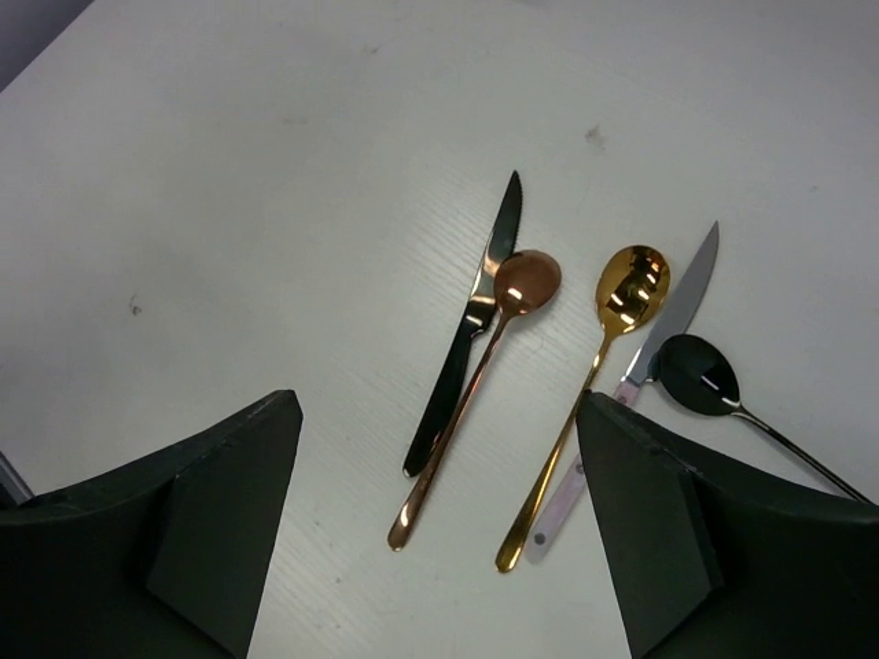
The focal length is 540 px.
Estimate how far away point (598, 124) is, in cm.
37.7
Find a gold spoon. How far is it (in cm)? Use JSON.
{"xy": [563, 440], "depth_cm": 31.8}
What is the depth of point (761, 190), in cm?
34.3
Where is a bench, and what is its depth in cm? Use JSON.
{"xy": [208, 207], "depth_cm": 41.4}
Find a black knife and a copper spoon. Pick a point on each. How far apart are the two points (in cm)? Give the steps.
Black knife: pixel (474, 330), depth ≈ 34.5 cm
Copper spoon: pixel (528, 280), depth ≈ 34.0 cm
Difference in the image plane ≈ 4.5 cm
Depth difference = 34.5 - 34.0 = 0.5 cm
Total distance = √(difference in the image plane² + depth difference²) = √(4.5² + 0.5²) = 4.5 cm
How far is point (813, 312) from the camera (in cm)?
31.6
